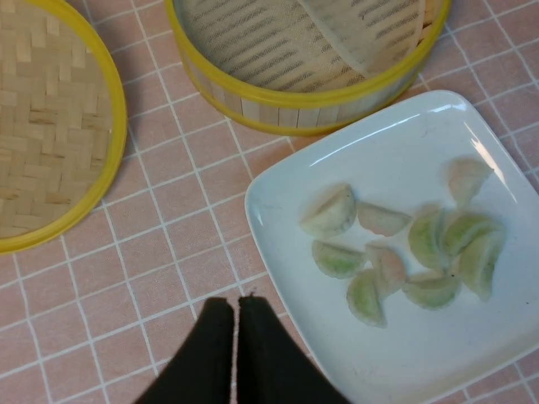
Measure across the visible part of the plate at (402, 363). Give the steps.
Physical span ~ 24.0 cm
Edge pixels: (348, 126), (483, 376)
Span in the image = sqrt((483 - 348)**2 + (376 - 126)**2) = 284 px
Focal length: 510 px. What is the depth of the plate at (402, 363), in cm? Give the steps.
Distance = focal length * physical span / span in the image = 510 * 24.0 / 284 = 43.1 cm
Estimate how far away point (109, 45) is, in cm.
53.7
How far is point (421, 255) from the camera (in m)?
0.44
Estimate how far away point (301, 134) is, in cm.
48.9
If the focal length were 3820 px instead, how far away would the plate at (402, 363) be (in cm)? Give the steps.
Distance = focal length * physical span / span in the image = 3820 * 24.0 / 284 = 322.8 cm
